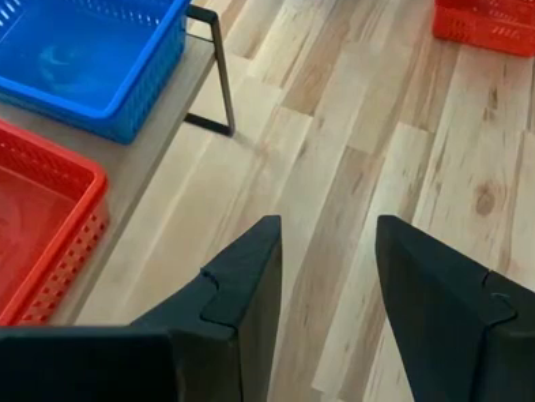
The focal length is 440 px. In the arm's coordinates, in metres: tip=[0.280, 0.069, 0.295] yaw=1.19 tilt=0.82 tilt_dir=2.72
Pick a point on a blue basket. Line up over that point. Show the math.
Blue basket: pixel (42, 18)
Going straight down, the gripper lands at: (294, 342)
Gap right in the picture ≈ -0.194 m
Gap up in the picture ≈ 0.210 m
Picture right, in the arm's axes = (cos(yaw), sin(yaw)) = (cos(1.19), sin(1.19)) = (0.372, 0.928)
Picture up, in the arm's axes = (-sin(yaw), cos(yaw)) = (-0.928, 0.372)
Move = gap right × picture right + gap up × picture up = -0.194 × (0.372, 0.928) + 0.210 × (-0.928, 0.372) = (-0.267, -0.102) m
Target = tip + move = (0.280, 0.069) + (-0.267, -0.102) = (0.013, -0.033) m
Length of the move = √((-0.267)² + (-0.102)²) = 0.286 m
Lined up to begin with (within 0.02 m)? 0.286 ≥ 0.02, so no
